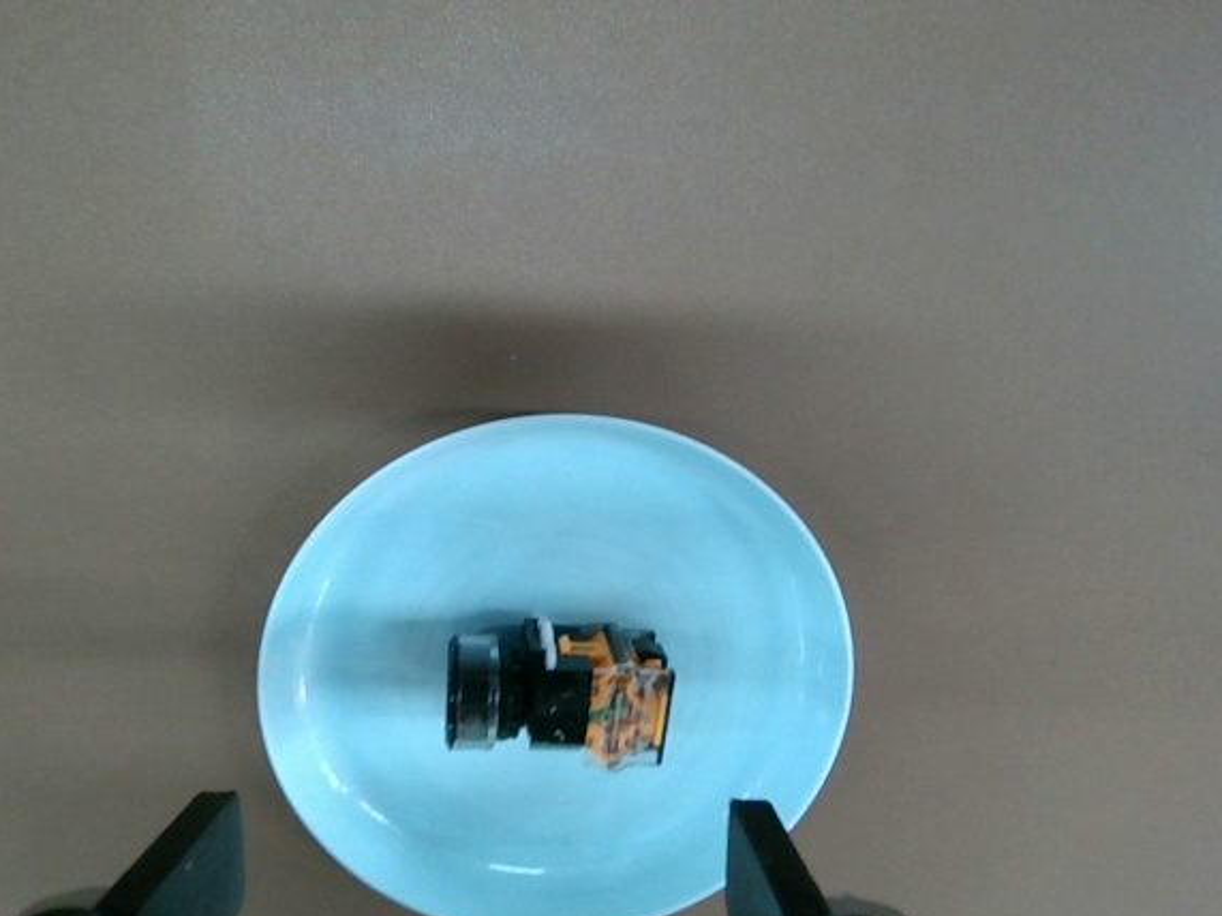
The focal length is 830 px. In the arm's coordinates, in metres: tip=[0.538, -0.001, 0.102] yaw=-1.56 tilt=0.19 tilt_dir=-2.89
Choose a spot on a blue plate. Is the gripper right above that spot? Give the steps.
Blue plate: pixel (392, 576)
Going straight down, the gripper lands at: (494, 609)
Gap right in the image ≈ -0.031 m
Gap up in the image ≈ 0.012 m
Image right, in the arm's axes = (cos(yaw), sin(yaw)) = (cos(-1.56), sin(-1.56)) = (0.011, -1.000)
Image up, in the arm's axes = (-sin(yaw), cos(yaw)) = (1.000, 0.011)
Move = gap right · image right + gap up · image up = -0.031 · (0.011, -1.000) + 0.012 · (1.000, 0.011) = (0.012, 0.031) m
Target = tip + move = (0.538, -0.001) + (0.012, 0.031) = (0.550, 0.030) m
Length of the move = √(0.012² + 0.031²) = 0.033 m
Lined up (within 0.02 m)? 0.033 ≥ 0.02, so no
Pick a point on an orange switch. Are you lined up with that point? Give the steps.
Orange switch: pixel (557, 696)
Going straight down, the gripper lands at: (494, 609)
Gap right in the image ≈ 0.018 m
Gap up in the image ≈ -0.015 m
Image right, in the arm's axes = (cos(yaw), sin(yaw)) = (cos(-1.56), sin(-1.56)) = (0.011, -1.000)
Image up, in the arm's axes = (-sin(yaw), cos(yaw)) = (1.000, 0.011)
Move = gap right · image right + gap up · image up = 0.018 · (0.011, -1.000) + (-0.015) · (1.000, 0.011) = (-0.015, -0.018) m
Target = tip + move = (0.538, -0.001) + (-0.015, -0.018) = (0.523, -0.019) m
Length of the move = √((-0.015)² + (-0.018)²) = 0.023 m
Lined up (within 0.02 m)? 0.023 ≥ 0.02, so no
